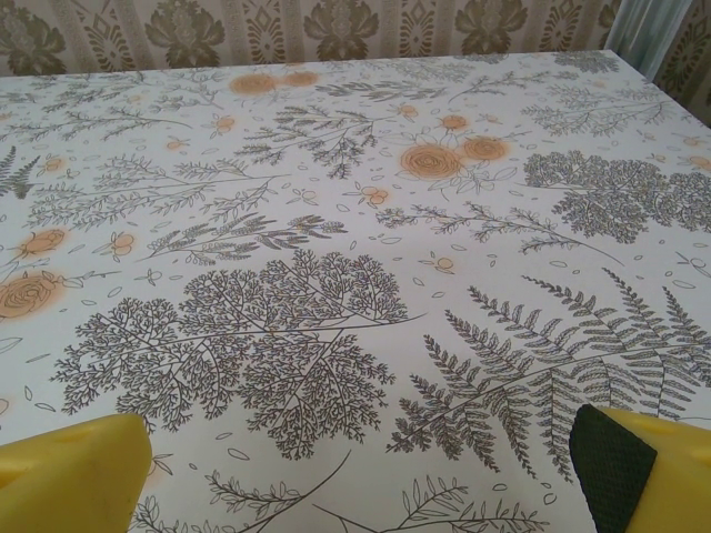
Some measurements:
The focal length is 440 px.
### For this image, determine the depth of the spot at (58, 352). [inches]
7.5 inches.

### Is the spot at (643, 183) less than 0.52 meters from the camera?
Yes.

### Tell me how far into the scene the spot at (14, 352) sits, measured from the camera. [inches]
7.5 inches.

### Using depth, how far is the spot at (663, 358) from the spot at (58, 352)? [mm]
266 millimeters.

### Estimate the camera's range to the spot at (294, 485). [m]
0.153 meters.

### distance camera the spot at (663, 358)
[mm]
187 millimeters.

